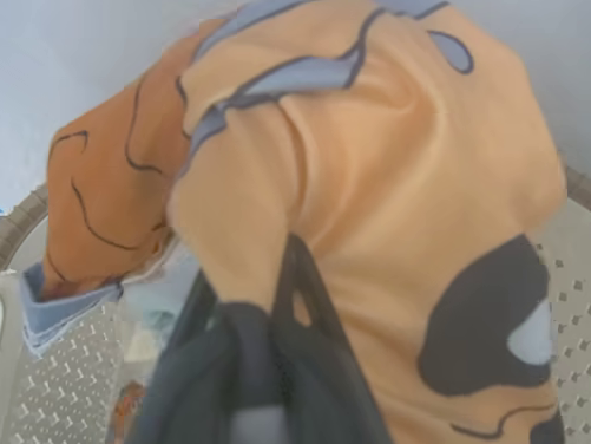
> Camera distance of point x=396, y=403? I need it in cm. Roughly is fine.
10
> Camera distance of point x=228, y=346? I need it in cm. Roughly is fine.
8
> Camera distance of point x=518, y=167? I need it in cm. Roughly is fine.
11
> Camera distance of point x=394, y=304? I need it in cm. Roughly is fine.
10
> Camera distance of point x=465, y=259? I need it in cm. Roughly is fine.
10
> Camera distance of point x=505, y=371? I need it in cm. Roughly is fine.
11
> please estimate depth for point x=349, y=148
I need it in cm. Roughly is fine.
10
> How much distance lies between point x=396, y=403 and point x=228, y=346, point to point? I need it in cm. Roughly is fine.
4
